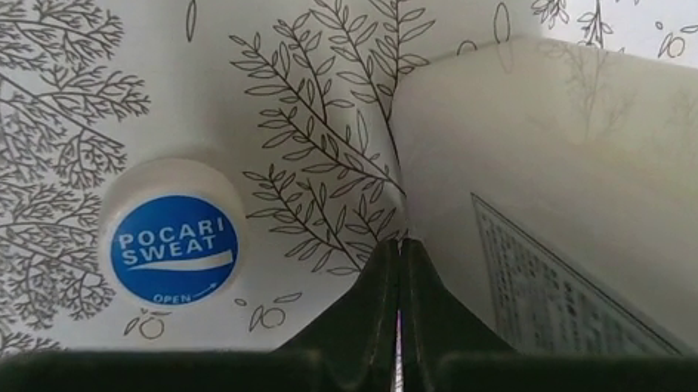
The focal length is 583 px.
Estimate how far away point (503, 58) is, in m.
0.132
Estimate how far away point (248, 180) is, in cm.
13.3
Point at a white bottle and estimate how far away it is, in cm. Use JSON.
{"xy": [642, 185], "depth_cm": 7.5}
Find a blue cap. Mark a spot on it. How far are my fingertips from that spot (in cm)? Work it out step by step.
Where the fingertips would meet: pixel (399, 253), depth ≈ 14.9 cm
Blue cap: pixel (173, 251), depth ≈ 11.6 cm
Ahead = object depth - fingertip depth = 11.6 - 14.9 = -3.3 cm
Right of the fingertips ≈ -4.5 cm
Down from the fingertips ≈ -0.5 cm
Distance = sqrt(ahead^2 + right^2 + down^2) = sqrt((-3.3)^2 + (-4.5)^2 + (-0.5)^2) = 5.6 cm
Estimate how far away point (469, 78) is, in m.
0.124
